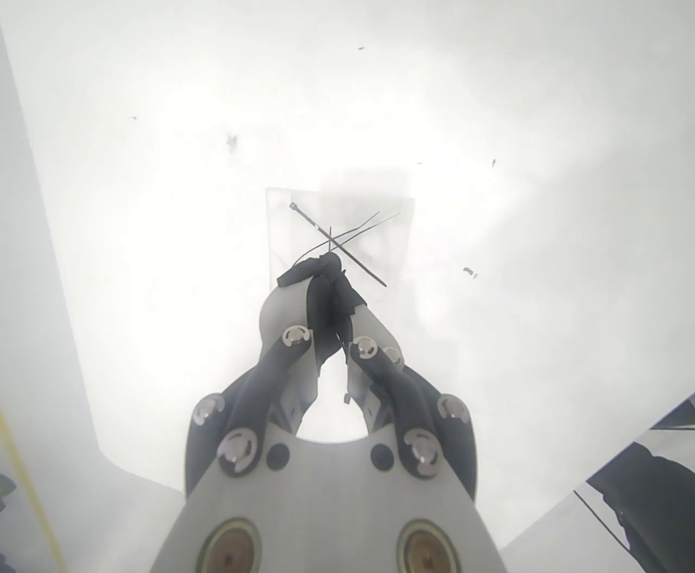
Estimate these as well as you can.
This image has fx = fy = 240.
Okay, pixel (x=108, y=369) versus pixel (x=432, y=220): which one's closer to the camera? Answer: Pixel (x=432, y=220)
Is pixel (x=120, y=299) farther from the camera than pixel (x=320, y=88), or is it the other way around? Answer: Pixel (x=120, y=299)
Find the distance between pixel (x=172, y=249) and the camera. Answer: 22.9 cm
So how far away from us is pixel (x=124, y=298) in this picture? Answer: 26.2 cm
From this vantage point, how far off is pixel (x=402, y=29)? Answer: 14.6 cm
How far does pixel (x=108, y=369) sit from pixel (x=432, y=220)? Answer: 41.7 cm
